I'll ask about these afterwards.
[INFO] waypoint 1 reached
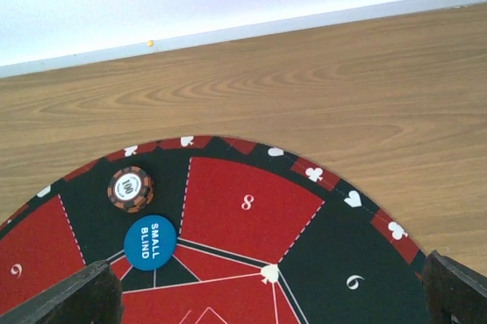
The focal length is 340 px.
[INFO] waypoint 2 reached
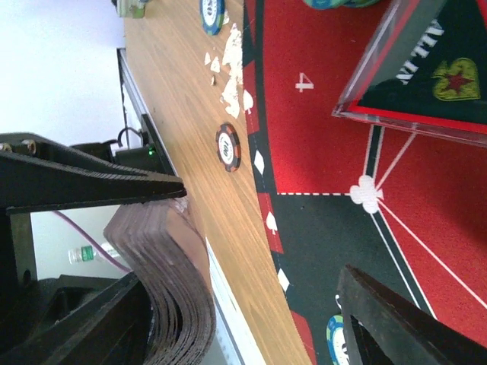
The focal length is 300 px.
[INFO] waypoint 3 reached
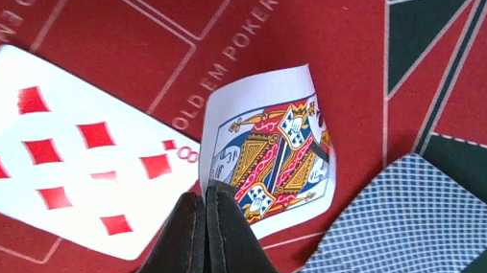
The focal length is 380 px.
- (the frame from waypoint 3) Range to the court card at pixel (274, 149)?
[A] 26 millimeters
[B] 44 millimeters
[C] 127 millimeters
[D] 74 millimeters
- [C]
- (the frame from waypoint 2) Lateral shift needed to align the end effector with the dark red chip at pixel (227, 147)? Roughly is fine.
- left by 15 millimeters
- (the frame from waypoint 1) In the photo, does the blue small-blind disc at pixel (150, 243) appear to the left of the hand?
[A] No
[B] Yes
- [B]
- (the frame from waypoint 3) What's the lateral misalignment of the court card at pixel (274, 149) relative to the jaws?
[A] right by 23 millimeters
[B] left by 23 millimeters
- [A]
